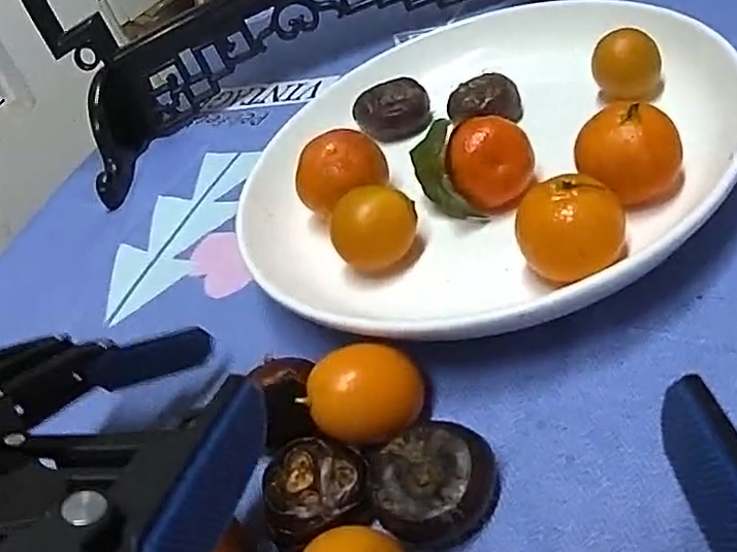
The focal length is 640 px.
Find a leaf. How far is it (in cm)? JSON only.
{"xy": [428, 157], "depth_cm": 28.4}
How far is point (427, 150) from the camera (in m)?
0.29
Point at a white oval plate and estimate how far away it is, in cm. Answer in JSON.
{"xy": [469, 282], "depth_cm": 25.9}
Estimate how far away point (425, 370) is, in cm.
24.1
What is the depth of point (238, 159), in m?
0.43
